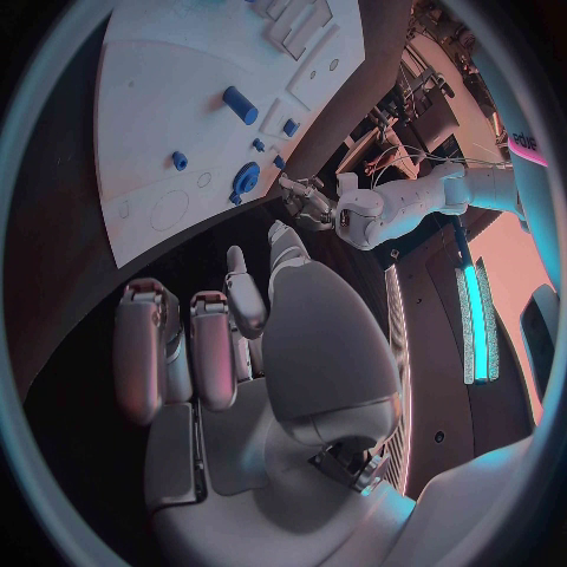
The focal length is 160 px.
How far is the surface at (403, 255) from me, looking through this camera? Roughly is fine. 218 centimeters.
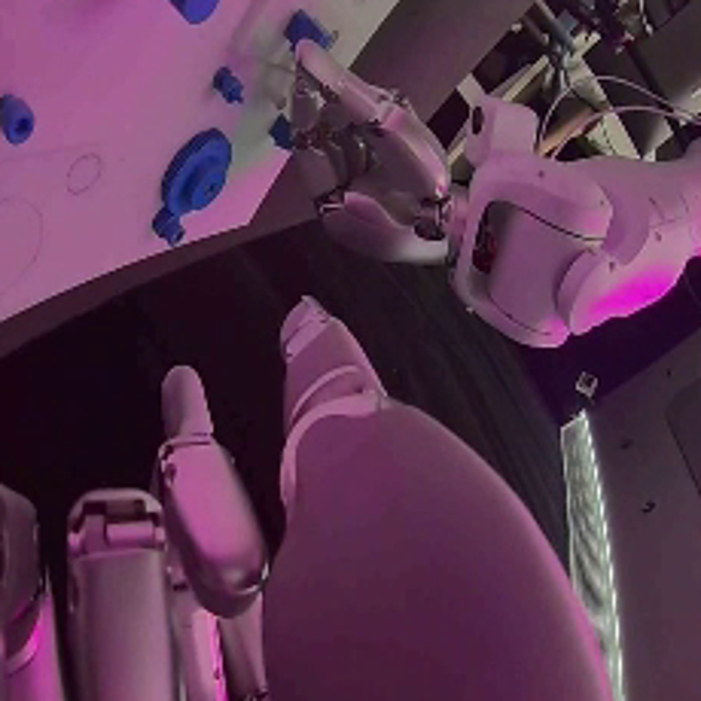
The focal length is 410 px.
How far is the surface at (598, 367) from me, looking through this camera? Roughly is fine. 249 centimeters.
